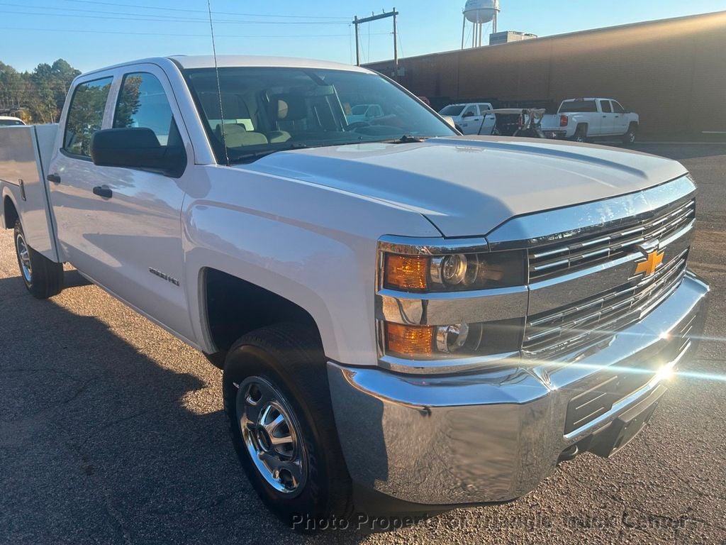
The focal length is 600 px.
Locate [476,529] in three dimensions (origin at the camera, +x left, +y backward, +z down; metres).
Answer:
(-0.48, -2.51, 1.08)

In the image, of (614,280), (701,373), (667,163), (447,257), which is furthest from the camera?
(701,373)

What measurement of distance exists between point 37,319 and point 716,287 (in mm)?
6005

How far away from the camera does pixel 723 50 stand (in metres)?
26.8

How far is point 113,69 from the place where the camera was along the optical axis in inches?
155

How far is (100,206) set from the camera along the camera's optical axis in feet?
12.2

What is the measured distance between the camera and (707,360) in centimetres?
389

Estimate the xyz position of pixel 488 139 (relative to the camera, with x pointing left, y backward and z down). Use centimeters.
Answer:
(-69, -329, -73)

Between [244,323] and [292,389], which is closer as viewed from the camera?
[292,389]

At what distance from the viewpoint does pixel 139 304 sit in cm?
361

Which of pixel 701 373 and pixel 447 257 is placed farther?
pixel 701 373

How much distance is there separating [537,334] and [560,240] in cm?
33

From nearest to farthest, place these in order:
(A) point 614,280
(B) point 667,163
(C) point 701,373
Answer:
(A) point 614,280 → (B) point 667,163 → (C) point 701,373

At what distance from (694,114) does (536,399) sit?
31736 millimetres

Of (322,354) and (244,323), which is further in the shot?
(244,323)

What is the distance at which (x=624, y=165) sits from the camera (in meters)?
2.54

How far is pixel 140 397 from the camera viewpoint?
12.3ft

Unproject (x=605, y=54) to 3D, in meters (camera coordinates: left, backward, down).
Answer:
(-12.71, -31.23, -11.41)

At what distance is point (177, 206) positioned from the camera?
9.43 ft

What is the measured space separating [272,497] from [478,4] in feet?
186

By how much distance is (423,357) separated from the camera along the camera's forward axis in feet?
6.31

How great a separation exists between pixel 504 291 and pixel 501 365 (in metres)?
0.25

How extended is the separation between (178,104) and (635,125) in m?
25.9
